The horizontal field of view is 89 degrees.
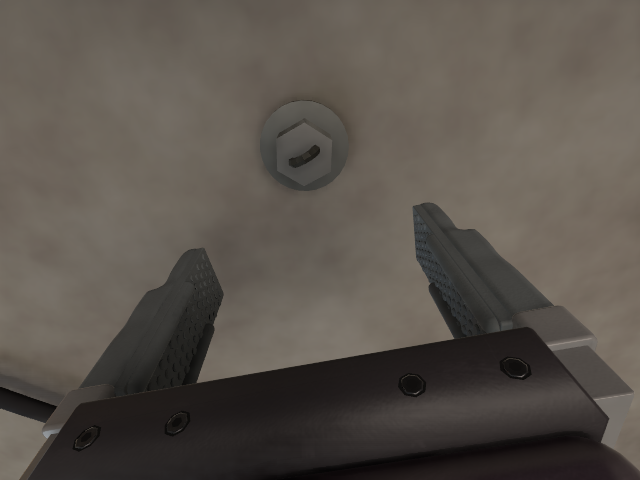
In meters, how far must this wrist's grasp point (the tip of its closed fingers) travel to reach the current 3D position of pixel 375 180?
0.187

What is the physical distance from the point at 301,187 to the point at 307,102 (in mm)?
75

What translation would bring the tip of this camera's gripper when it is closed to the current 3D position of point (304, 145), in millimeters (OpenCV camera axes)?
(-9, -83, 113)

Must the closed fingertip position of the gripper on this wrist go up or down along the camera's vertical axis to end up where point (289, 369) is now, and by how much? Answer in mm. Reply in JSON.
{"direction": "down", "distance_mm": 20}

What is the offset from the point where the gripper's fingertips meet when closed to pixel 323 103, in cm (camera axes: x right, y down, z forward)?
(0.7, -12.5, 13.2)

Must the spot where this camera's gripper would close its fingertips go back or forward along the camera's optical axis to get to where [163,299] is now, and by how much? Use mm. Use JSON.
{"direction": "back", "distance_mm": 38}

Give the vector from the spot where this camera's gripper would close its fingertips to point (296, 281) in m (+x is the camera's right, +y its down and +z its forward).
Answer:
(-0.023, 0.041, 0.217)

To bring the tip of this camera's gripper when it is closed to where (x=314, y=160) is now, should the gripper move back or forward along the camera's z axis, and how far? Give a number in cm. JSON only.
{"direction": "forward", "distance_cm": 11.9}

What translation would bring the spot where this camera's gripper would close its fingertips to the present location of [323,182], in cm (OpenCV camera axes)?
(0.7, -6.0, 15.7)

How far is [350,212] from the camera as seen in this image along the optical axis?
33.4 cm

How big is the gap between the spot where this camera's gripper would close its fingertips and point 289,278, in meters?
0.221

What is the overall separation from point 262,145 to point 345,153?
0.075m

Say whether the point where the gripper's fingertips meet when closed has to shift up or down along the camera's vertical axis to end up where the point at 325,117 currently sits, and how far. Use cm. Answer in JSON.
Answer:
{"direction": "up", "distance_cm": 11.2}

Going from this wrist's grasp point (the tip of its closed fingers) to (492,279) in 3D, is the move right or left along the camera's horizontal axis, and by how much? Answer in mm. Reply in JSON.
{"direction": "right", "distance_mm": 51}

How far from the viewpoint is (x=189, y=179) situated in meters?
0.313

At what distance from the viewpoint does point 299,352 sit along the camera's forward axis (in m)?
0.421

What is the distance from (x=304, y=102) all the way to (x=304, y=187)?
2.95 inches

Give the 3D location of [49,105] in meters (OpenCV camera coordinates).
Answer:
(-0.231, -0.115, 0.279)

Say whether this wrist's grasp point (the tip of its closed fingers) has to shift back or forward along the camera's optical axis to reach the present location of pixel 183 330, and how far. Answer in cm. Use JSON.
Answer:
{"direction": "back", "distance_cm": 3.5}

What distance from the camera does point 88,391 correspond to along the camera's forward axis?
0.083 meters
